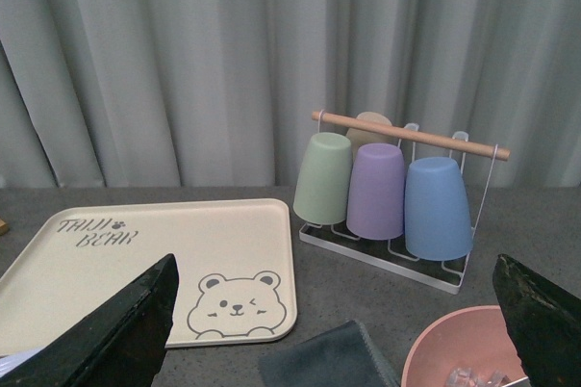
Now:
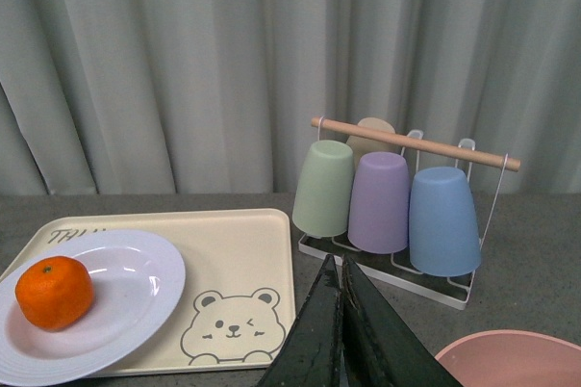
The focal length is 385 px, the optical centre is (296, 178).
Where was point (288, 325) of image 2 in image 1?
[288, 305]
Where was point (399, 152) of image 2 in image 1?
[396, 144]
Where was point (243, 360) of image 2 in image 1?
[247, 335]
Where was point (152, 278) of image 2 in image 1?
hidden
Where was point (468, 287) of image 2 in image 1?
[462, 273]
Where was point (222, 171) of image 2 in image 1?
[226, 165]
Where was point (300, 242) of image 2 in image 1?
[301, 231]
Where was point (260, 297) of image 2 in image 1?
[261, 280]
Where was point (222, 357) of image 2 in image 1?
[227, 333]
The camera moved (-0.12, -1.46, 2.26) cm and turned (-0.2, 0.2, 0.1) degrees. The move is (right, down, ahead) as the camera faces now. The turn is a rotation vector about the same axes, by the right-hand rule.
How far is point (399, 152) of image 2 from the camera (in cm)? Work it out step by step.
Match in image 1: (396, 144)
Lens distortion: small
Without the rotation = (396, 144) rotated by (0.2, -0.2, -0.1) degrees = (395, 143)
Shift in y = 143 - 152 = -9 px, too small to triangulate
Depth ≈ 49.6 cm
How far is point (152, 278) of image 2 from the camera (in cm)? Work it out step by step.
Match in image 1: hidden, so can't triangulate
Depth ≈ 47.7 cm
